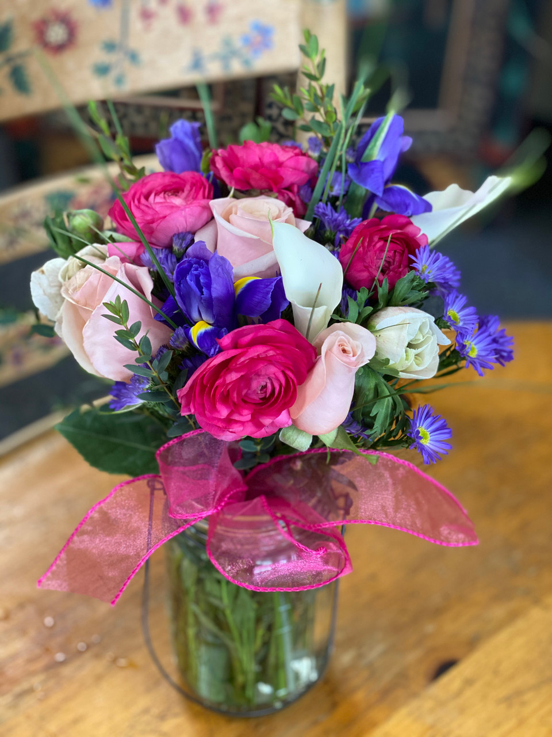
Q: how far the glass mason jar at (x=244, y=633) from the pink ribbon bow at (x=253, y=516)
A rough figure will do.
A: 9cm
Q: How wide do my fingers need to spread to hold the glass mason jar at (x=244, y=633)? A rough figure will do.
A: 11cm
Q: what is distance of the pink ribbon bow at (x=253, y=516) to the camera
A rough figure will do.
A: 51cm
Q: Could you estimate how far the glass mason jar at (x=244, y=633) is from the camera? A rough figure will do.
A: 56cm
